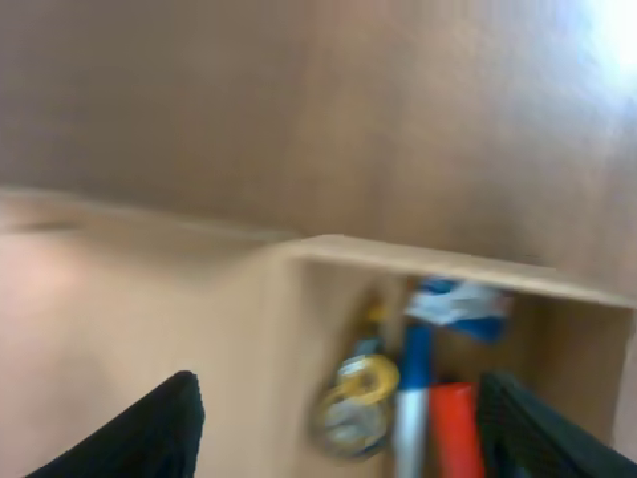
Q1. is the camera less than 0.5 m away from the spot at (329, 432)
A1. yes

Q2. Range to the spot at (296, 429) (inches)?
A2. The depth is 10.6 in.

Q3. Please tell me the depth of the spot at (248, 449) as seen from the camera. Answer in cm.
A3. It's roughly 18.7 cm from the lens.

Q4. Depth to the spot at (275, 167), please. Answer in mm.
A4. The camera is 280 mm from the spot at (275, 167).

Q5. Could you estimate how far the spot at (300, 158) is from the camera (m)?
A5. It's 0.277 m away.

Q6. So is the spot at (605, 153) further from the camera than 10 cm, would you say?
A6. yes

